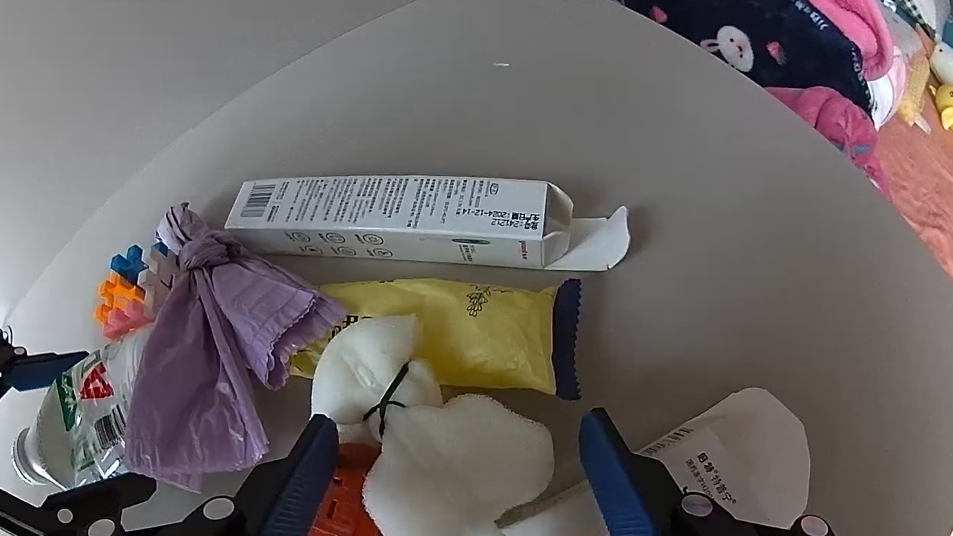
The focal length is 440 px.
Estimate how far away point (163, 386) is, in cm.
13.5
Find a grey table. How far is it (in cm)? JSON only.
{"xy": [707, 202], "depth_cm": 16.7}
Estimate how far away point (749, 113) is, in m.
0.185
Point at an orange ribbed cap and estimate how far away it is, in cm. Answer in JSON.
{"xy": [338, 522], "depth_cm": 10.9}
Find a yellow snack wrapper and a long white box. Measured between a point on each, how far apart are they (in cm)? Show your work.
Yellow snack wrapper: at (459, 337), depth: about 13.6 cm
Long white box: at (402, 220), depth: about 15.5 cm
Offset across the image: about 4.6 cm
Depth offset = 15.5 - 13.6 = 1.9 cm
Distance = sqrt(offset across the image^2 + depth offset^2) = sqrt(4.6^2 + 1.9^2) = 5.0 cm
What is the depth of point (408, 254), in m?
0.167
